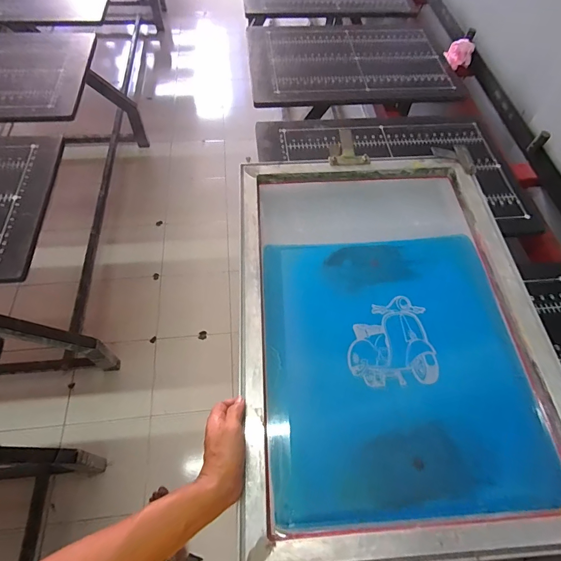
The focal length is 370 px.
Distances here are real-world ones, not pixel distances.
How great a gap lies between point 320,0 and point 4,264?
4.519 feet

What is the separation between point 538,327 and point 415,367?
0.677ft

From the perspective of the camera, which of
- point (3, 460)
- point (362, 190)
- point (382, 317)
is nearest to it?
point (382, 317)

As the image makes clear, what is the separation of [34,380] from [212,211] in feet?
3.532

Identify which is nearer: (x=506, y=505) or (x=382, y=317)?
(x=506, y=505)

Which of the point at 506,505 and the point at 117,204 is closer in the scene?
the point at 506,505

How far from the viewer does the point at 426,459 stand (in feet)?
1.610

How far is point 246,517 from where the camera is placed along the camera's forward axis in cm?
43.8

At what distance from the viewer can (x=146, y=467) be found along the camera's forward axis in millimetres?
1346

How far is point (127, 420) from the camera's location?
4.703 feet

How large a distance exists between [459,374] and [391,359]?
100mm

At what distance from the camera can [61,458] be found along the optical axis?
3.598ft

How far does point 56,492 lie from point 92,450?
0.546 ft

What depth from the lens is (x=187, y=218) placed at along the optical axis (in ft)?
6.311

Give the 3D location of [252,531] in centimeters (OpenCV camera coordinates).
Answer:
(-3.3, 29.2, 43.1)

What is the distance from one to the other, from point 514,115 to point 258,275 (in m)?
0.900

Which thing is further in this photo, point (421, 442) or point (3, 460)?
point (3, 460)

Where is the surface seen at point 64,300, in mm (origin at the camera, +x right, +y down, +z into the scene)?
(-1092, 99, 1899)

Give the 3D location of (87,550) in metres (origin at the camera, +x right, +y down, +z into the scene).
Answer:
(-0.183, 0.257, 0.354)

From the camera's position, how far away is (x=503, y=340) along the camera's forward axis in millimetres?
575

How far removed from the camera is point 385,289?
64.0 centimetres

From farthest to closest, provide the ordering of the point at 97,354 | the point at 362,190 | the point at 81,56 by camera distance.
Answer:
the point at 97,354 → the point at 81,56 → the point at 362,190

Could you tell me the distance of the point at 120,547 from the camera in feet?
1.187
